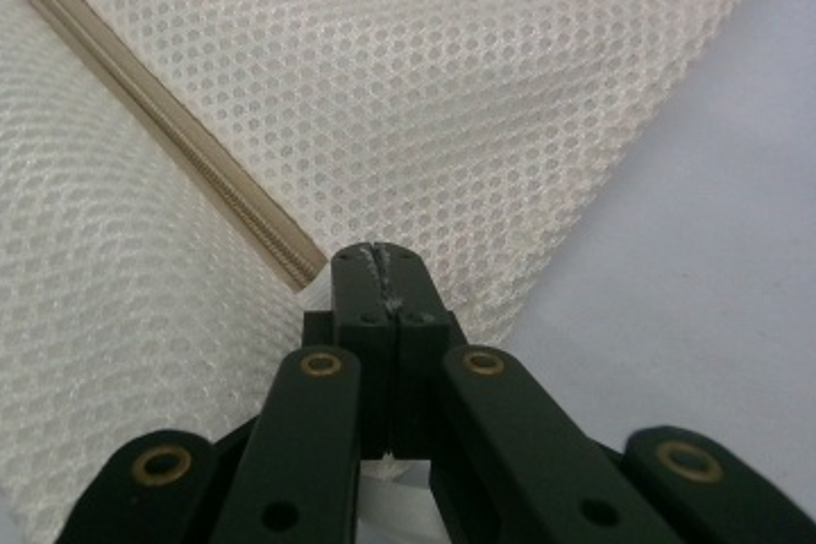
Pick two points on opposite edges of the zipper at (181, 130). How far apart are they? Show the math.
Real size ~ 1.1 cm
Endpoints: (165, 145), (195, 118)
Apparent size = sqrt((195 - 165)**2 + (145 - 118)**2) = 40 px
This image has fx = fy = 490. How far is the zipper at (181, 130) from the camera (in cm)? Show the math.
Distance = focal length * real size / apparent size = 490 * 1.1 / 40 = 13.5 cm
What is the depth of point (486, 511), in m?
0.061
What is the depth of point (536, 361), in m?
0.107
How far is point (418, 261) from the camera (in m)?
0.094
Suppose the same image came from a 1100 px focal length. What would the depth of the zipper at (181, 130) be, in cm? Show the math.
Distance = focal length * real size / apparent size = 1100 * 1.1 / 40 = 30.2 cm
